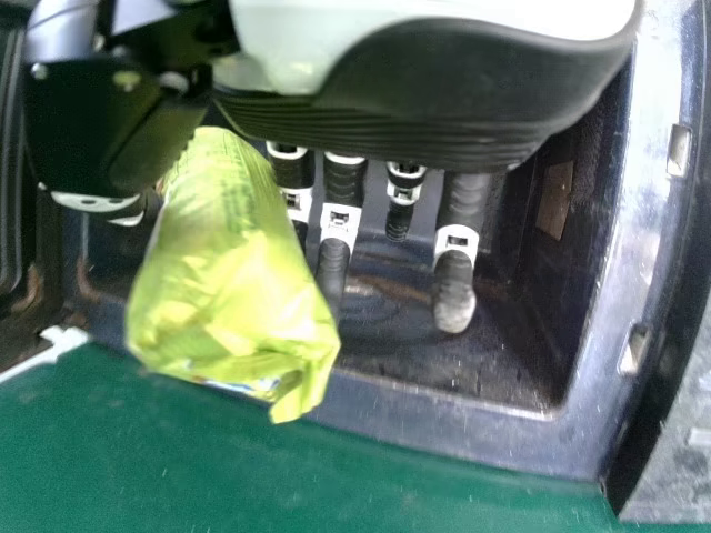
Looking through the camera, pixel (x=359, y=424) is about 20.2 centimetres away.
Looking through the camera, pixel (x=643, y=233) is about 16.0 centimetres away.
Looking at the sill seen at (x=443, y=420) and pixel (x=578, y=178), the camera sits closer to the sill seen at (x=443, y=420).
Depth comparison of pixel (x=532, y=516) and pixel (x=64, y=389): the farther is pixel (x=64, y=389).
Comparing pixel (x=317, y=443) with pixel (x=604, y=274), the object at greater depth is pixel (x=317, y=443).
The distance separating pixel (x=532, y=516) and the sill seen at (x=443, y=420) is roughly 7.0 centimetres.
